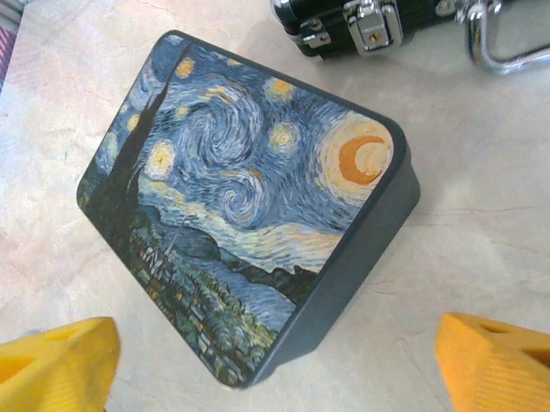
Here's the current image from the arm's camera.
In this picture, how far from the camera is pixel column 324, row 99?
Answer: Roughly 144 mm.
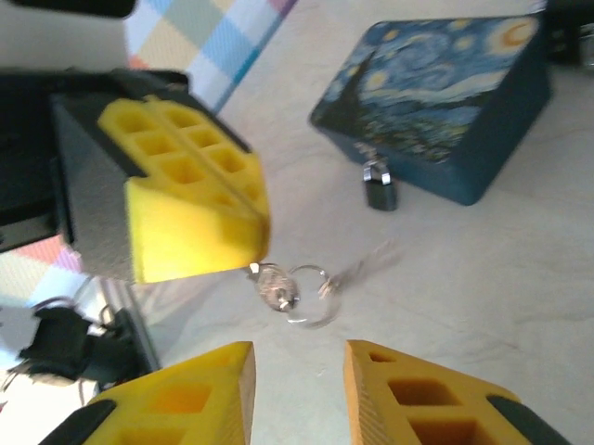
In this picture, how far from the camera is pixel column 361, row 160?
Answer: Roughly 380 mm.
